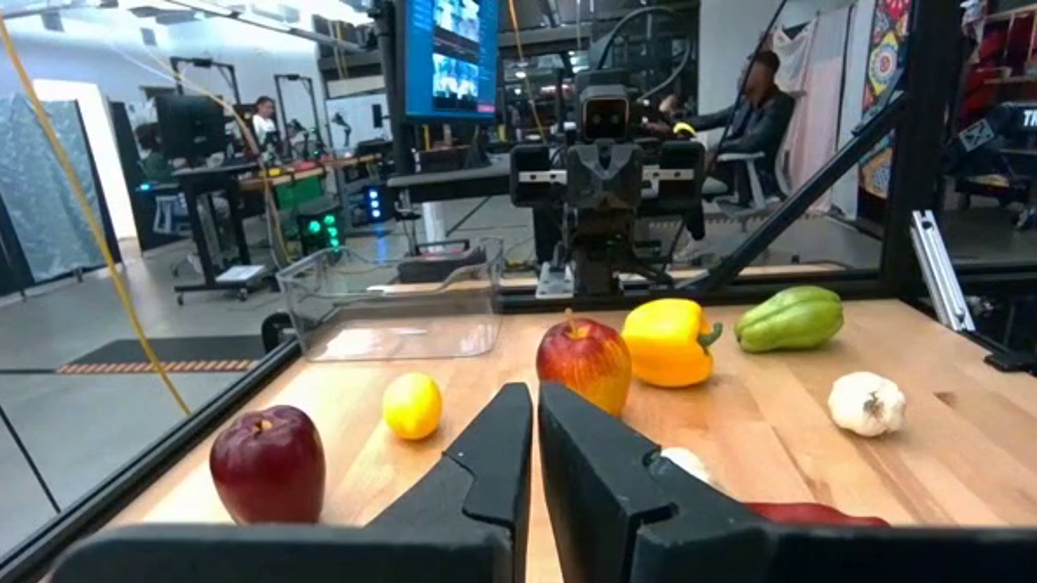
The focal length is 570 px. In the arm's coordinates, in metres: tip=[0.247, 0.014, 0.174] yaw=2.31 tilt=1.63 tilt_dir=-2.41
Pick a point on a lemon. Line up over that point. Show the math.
Lemon: pixel (411, 402)
Spot straight below the gripper: below the picture
Gap right in the picture ≈ -0.084 m
Gap up in the picture ≈ 0.327 m
Picture right, in the arm's axes = (cos(yaw), sin(yaw)) = (cos(2.31), sin(2.31)) = (-0.674, 0.739)
Picture up, in the arm's axes = (-sin(yaw), cos(yaw)) = (-0.739, -0.674)
Move = gap right · picture right + gap up · picture up = -0.084 · (-0.674, 0.739) + 0.327 · (-0.739, -0.674) = (-0.185, -0.282) m
Target = tip + move = (0.247, 0.014) + (-0.185, -0.282) = (0.062, -0.268) m
Distance to move = √((-0.185)² + (-0.282)²) = 0.337 m
Lined up before moving (within 0.02 m)? 0.337 ≥ 0.02, so no
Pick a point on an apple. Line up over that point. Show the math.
Apple: pixel (266, 452)
Spot straight below the gripper: below the picture
Gap right in the picture ≈ -0.154 m
Gap up in the picture ≈ 0.205 m
Picture right, in the arm's axes = (cos(yaw), sin(yaw)) = (cos(2.31), sin(2.31)) = (-0.674, 0.739)
Picture up, in the arm's axes = (-sin(yaw), cos(yaw)) = (-0.739, -0.674)
Move = gap right · picture right + gap up · picture up = -0.154 · (-0.674, 0.739) + 0.205 · (-0.739, -0.674) = (-0.048, -0.252) m
Target = tip + move = (0.247, 0.014) + (-0.048, -0.252) = (0.199, -0.238) m
Distance to move = √((-0.048)² + (-0.252)²) = 0.257 m
Lined up before moving (within 0.02 m)? 0.257 ≥ 0.02, so no
